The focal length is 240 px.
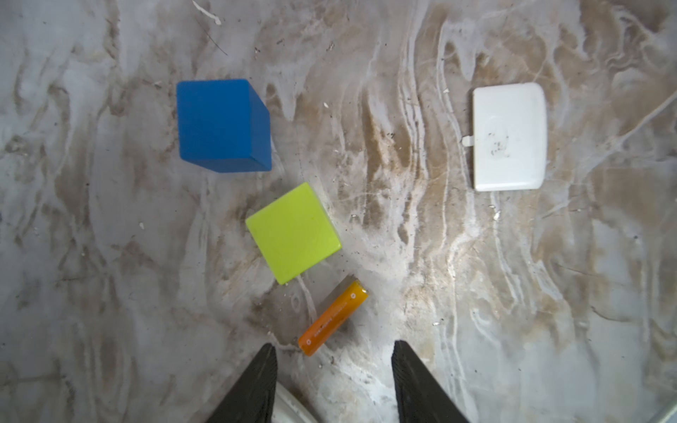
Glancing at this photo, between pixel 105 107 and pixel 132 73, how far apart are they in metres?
0.023

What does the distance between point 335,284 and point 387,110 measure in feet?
0.293

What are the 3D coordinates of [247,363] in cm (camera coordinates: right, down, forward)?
(-4.7, 7.2, 12.9)

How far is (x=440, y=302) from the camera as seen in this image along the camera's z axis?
0.126 m

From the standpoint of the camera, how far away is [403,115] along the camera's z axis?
12.3 centimetres

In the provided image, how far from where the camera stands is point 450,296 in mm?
126

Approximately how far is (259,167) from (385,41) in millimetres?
89

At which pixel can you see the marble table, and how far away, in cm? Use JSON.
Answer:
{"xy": [109, 238], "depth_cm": 13.0}

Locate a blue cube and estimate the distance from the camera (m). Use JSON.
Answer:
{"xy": [223, 124], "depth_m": 0.096}

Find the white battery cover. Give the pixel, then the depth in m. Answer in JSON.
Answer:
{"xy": [508, 138], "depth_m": 0.117}

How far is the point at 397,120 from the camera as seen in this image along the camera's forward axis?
123mm

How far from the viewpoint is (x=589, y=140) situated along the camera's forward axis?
0.121m

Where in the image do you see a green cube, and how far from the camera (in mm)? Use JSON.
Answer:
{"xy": [293, 233], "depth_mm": 97}

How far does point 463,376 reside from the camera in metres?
0.127

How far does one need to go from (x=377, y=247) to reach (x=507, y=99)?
0.093 metres

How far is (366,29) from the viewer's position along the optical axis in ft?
0.402

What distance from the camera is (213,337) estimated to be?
130mm

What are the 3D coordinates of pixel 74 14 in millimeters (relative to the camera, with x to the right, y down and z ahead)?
(-137, -103, 127)
